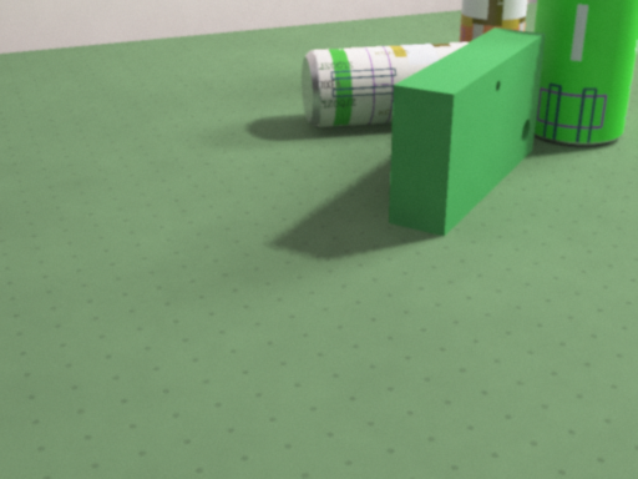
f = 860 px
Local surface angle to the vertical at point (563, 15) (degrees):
0 deg
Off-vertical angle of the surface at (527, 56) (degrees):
0 deg
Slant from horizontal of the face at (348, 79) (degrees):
61 deg
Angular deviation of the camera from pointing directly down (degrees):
64 deg
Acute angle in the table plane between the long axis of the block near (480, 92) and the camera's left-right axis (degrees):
60 deg
